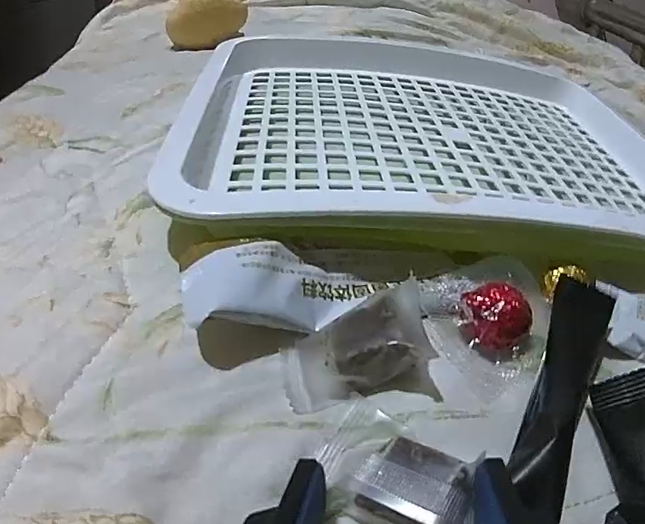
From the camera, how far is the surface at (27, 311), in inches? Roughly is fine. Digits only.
6
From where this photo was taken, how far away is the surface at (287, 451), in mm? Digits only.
126
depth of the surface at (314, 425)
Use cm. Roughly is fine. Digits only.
13
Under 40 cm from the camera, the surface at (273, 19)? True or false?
False
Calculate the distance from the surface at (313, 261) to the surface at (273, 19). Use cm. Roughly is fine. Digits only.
52
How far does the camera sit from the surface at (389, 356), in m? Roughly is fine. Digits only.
0.15
